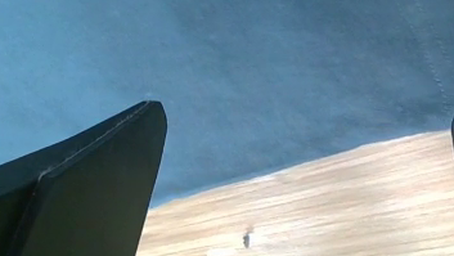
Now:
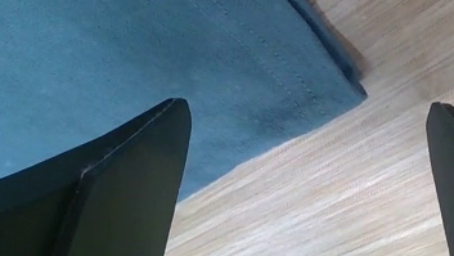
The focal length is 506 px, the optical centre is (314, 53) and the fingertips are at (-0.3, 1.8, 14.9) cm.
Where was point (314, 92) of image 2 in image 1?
out of view
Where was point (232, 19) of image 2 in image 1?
[420, 13]
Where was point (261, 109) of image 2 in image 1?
[408, 99]
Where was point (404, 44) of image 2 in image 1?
out of view
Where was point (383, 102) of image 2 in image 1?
out of view
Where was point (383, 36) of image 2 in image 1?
out of view
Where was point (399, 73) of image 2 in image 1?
out of view
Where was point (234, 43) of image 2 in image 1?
[410, 34]
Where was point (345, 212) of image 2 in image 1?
[441, 211]
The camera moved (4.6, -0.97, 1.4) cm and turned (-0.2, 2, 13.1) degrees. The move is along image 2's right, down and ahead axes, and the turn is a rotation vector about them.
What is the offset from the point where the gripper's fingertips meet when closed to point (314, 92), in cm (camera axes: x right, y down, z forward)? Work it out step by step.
In image 1: out of view, so can't triangulate
Depth: about 15.4 cm
Right of the camera = (x - centre x) * depth / focal length = (314 - 314) * 15.4 / 506 = 0.0 cm
Down from the camera = (y - centre y) * depth / focal length = (92 - 53) * 15.4 / 506 = 1.2 cm
Offset = (right, down, depth) - fingertips = (0.0, 1.2, 15.4) - (-0.3, 1.8, 14.9) = (0.3, -0.6, 0.5) cm
Between the fingers? maybe
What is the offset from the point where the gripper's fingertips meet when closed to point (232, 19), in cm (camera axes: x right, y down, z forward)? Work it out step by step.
In image 1: (420, 13)
Lens distortion: small
Without the rotation = (420, 13) rotated by (0.2, -2, -13.1) degrees = (390, -9)
Parallax in x = 390 - 232 = 158 px
Pixels from centre = 390 - 314 = 76 px
Depth = (focal length * move right - pixels from centre * move ahead) / parallax = (506 * 4.6 - 76 * 1.4) / 158 = (2327.6 - 106.4) / 158 = 2221.2 / 158 = 14.1 cm
Right of the camera = (x - centre x) * depth / focal length = (232 - 314) * 14.1 / 506 = -2.3 cm
Down from the camera = (y - centre y) * depth / focal length = (19 - 53) * 14.1 / 506 = -0.9 cm
Offset = (right, down, depth) - fingertips = (-2.3, -0.9, 14.1) - (-0.3, 1.8, 14.9) = (-2.0, -2.7, -0.8) cm
Between the fingers? no
